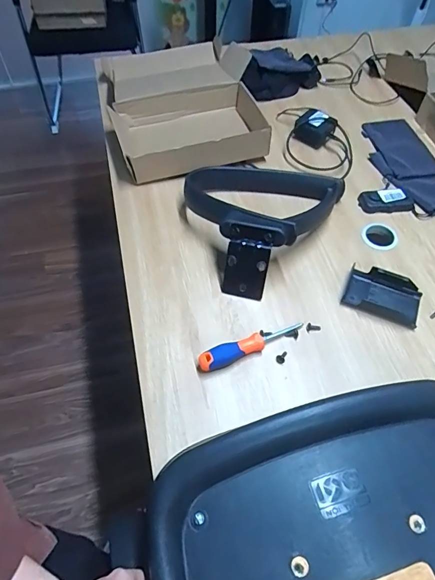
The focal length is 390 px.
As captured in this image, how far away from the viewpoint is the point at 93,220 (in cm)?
188.7

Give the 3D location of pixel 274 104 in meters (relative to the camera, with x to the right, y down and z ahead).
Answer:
(0.152, -0.498, 1.057)

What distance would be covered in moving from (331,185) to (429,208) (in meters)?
0.213

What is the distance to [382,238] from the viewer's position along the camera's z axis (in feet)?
2.598

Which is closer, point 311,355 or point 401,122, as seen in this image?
point 311,355

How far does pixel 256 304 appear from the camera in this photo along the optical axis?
689mm

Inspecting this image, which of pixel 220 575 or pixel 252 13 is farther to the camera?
pixel 252 13

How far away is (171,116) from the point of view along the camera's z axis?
0.996 meters

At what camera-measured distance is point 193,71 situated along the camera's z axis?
1111 mm

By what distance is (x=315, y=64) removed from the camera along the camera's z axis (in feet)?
3.572

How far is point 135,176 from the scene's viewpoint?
2.765 ft

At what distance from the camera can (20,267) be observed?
175.2 cm

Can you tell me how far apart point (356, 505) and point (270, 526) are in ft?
0.327

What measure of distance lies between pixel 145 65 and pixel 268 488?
1065 millimetres

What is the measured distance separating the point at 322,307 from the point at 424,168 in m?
0.473

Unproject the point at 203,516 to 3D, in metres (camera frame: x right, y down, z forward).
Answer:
(-0.016, 0.256, 0.446)

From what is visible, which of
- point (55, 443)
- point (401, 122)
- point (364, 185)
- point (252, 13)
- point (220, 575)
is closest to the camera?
point (220, 575)

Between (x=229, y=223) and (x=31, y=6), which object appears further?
(x=31, y=6)

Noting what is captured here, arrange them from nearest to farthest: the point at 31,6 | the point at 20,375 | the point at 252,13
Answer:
the point at 20,375 < the point at 31,6 < the point at 252,13

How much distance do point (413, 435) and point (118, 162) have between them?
748mm

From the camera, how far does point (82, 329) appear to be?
5.067ft

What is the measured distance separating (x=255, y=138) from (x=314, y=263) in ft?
1.032

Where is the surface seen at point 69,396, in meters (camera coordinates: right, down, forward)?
(-0.527, 0.378, 1.401)
